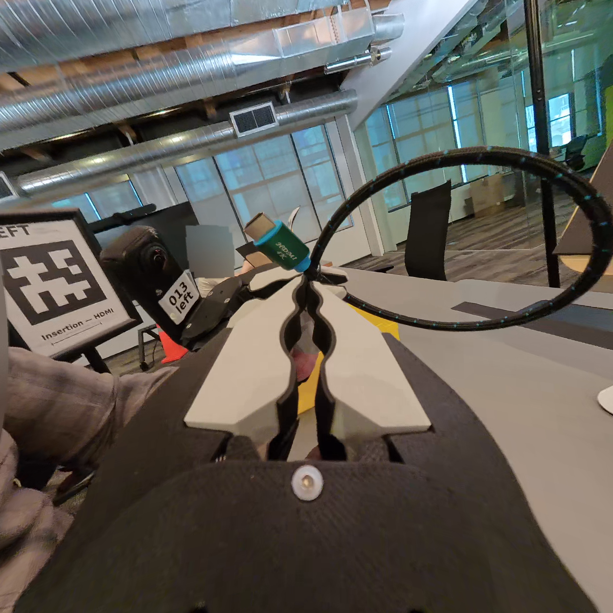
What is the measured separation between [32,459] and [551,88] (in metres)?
6.288

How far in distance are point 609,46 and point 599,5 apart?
0.675 meters

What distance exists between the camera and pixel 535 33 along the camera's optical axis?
1233mm

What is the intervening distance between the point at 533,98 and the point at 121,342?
538.0 centimetres

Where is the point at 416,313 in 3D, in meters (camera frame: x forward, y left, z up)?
(0.701, -0.300, -0.020)

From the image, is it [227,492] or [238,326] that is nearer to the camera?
[227,492]

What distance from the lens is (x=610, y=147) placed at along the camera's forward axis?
0.306 meters

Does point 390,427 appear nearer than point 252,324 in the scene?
Yes

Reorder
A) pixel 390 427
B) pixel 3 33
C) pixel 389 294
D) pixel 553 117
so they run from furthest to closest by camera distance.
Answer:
pixel 553 117, pixel 3 33, pixel 389 294, pixel 390 427

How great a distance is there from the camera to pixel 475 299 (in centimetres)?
66.1

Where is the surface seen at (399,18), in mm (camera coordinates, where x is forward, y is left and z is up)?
(2993, -1087, 3345)

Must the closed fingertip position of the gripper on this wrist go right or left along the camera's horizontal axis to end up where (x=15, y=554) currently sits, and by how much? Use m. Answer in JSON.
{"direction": "left", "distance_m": 0.233}

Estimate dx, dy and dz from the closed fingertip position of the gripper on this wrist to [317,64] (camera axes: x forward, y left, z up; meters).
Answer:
(2.897, -0.126, 2.861)

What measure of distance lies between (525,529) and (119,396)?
1.411 ft

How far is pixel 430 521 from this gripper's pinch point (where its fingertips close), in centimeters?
12.2

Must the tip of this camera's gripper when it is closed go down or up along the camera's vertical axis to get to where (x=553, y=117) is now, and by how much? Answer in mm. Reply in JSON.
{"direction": "up", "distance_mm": 3005}

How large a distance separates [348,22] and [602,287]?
3.528 meters

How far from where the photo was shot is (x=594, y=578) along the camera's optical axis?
7.35 inches

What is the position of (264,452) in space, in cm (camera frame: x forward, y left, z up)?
(7.5, 1.2, -4.3)

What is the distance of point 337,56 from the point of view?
121.09 inches

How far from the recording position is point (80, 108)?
2436 mm

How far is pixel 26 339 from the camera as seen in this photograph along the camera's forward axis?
499 millimetres

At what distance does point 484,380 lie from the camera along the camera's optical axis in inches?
15.65

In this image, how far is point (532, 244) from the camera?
114.75 inches

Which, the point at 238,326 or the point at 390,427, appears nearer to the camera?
the point at 390,427

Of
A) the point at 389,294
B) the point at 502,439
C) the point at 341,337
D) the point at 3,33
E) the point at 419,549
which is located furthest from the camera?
the point at 3,33

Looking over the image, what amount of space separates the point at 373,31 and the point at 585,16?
300.3cm
